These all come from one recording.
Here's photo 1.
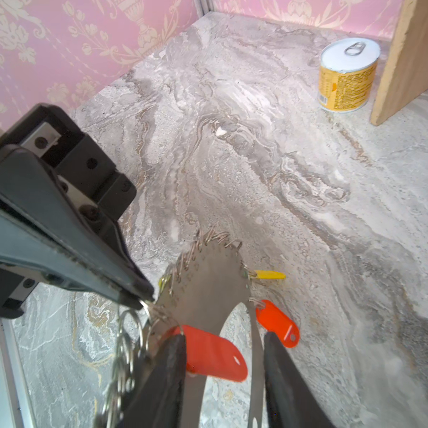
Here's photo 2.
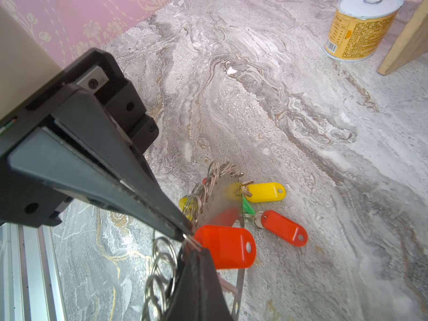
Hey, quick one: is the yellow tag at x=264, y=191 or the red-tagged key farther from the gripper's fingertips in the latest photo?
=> The yellow tag.
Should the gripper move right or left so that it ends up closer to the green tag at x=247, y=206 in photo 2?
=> Right.
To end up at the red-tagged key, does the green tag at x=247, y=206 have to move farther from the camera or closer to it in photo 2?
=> Closer.
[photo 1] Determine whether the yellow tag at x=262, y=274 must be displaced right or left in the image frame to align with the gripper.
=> Left.
